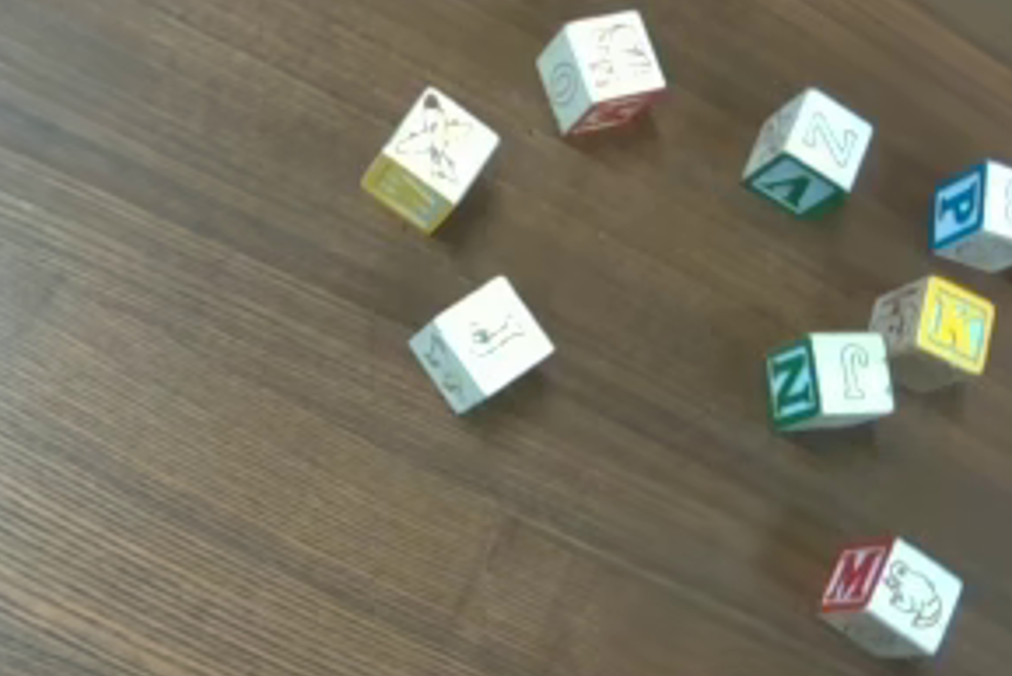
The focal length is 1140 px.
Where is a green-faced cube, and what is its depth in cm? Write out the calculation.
Position in the image: (814, 138)
Edges: (778, 205), (838, 102)
Size in pixels = √((838 − 778)² + (205 − 102)²) = 119 px
Physical size ≈ 4.1 cm
Distance = focal length × physical size ÷ size in pixels = 1140 × 4.1 ÷ 119 = 39.3 cm
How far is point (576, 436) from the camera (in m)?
0.394
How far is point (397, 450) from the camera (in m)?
0.376
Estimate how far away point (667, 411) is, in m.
0.405
